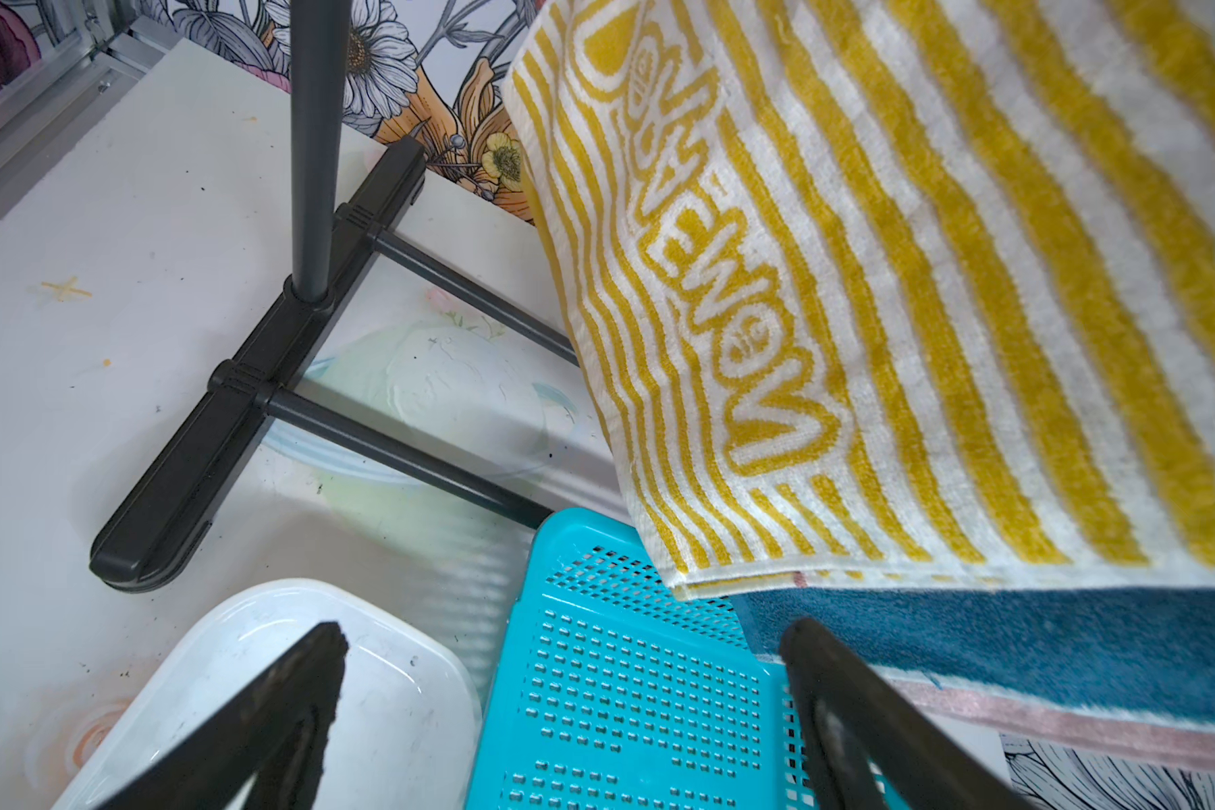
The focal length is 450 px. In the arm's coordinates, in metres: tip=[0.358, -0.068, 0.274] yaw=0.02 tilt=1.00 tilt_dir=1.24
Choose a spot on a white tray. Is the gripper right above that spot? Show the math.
White tray: pixel (407, 727)
Where the gripper would land: (402, 632)
Gap right in the image ≈ 0.022 m
Gap up in the image ≈ -0.053 m
Image right, in the arm's axes = (cos(yaw), sin(yaw)) = (cos(0.02), sin(0.02)) = (1.000, 0.020)
Image up, in the arm's axes = (-sin(yaw), cos(yaw)) = (-0.020, 1.000)
Move = gap right × image right + gap up × image up = 0.022 × (1.000, 0.020) + (-0.053) × (-0.020, 1.000) = (0.023, -0.053) m
New position = tip + move = (0.358, -0.068) + (0.023, -0.053) = (0.381, -0.121) m
Length of the move = √(0.023² + (-0.053)²) = 0.058 m
Lined up (within 0.02 m)? 0.058 ≥ 0.02, so no
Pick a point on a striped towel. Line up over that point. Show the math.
Striped towel: pixel (884, 217)
Where the gripper would land: (402, 632)
Gap right in the image ≈ 0.056 m
Gap up in the image ≈ 0.087 m
Image right, in the arm's axes = (cos(yaw), sin(yaw)) = (cos(0.02), sin(0.02)) = (1.000, 0.020)
Image up, in the arm's axes = (-sin(yaw), cos(yaw)) = (-0.020, 1.000)
Move = gap right × image right + gap up × image up = 0.056 × (1.000, 0.020) + 0.087 × (-0.020, 1.000) = (0.054, 0.088) m
New position = tip + move = (0.358, -0.068) + (0.054, 0.088) = (0.412, 0.020) m
Length of the move = √(0.054² + 0.088²) = 0.103 m
Lined up before the move (within 0.02 m)? 0.103 ≥ 0.02, so no
